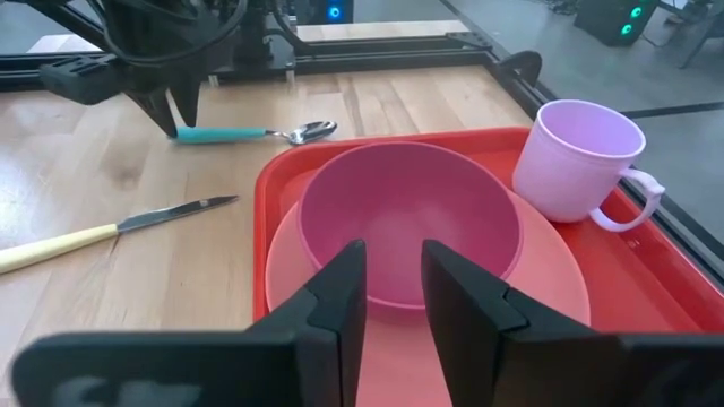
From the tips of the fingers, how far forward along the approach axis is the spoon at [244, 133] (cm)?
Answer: I'd say 33.5 centimeters.
